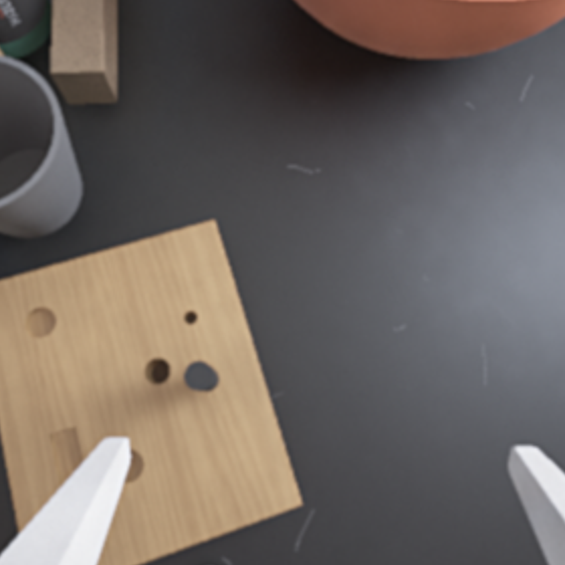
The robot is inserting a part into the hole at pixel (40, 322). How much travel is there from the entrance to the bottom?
0.5 centimetres
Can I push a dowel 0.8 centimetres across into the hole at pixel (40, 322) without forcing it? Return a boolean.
true
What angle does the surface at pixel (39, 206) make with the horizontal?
81°
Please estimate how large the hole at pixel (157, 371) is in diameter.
1.4 centimetres
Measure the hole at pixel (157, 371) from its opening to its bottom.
2.3 centimetres
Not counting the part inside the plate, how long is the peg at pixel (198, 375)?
5.6 centimetres
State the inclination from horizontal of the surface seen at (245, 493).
0°
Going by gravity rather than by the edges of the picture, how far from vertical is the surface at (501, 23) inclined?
5°
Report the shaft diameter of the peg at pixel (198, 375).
1.3 centimetres
